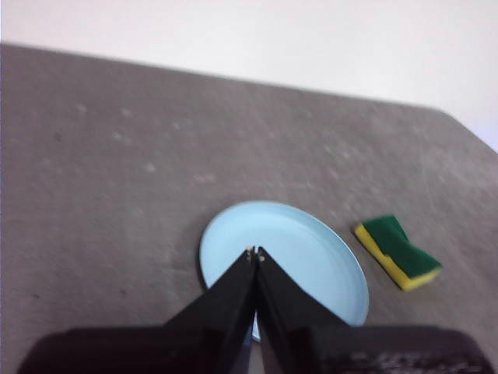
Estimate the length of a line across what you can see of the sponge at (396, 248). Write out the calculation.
Real span ≈ 5.0 cm
Edge pixels: (381, 265), (407, 238)
Span in pixels = √((407 − 381)² + (265 − 238)²) = 37 px
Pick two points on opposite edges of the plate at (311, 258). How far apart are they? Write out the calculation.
Real span ≈ 20.2 cm
Edge pixels: (202, 235), (365, 276)
Span in pixels = √((365 − 202)² + (276 − 235)²) = 168 px
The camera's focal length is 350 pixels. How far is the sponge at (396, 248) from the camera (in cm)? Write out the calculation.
Distance from the camera = focal length × real span / span in pixels = 350 × 5.0 / 37 = 47.3 cm
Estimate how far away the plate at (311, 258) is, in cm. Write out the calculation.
Distance from the camera = focal length × real span / span in pixels = 350 × 20.2 / 168 = 42.1 cm
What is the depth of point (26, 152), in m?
0.442
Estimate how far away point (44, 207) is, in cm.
38.9
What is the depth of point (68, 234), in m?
0.372
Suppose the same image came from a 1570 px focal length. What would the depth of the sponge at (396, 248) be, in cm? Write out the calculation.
Distance from the camera = focal length × real span / span in pixels = 1570 × 5.0 / 37 = 212.2 cm
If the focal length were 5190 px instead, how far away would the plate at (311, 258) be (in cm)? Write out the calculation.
Distance from the camera = focal length × real span / span in pixels = 5190 × 20.2 / 168 = 624.0 cm
